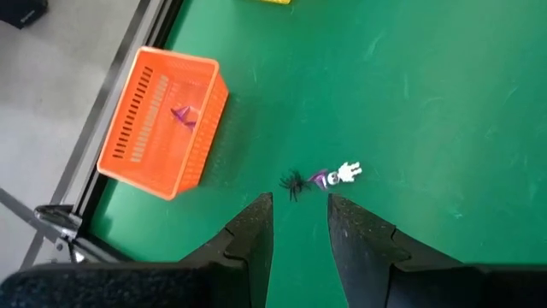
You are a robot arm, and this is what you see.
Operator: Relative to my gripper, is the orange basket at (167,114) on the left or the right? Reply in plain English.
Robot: To reach the orange basket at (167,114), the hand has to go left.
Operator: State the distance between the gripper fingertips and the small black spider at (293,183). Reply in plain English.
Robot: The distance from the fingertips to the small black spider at (293,183) is 20 centimetres.
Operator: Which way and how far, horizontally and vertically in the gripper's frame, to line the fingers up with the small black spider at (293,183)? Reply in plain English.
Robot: To center the small black spider at (293,183) on the tool axis, the gripper moves 1 centimetre right and 8 centimetres down.
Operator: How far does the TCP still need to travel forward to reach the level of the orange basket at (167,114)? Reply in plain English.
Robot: The remaining forward travel before the fingers are even with the orange basket at (167,114) is 26 centimetres.
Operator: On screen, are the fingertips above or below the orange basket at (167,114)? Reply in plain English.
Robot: The fingertips appear below the orange basket at (167,114) in the 2D image.
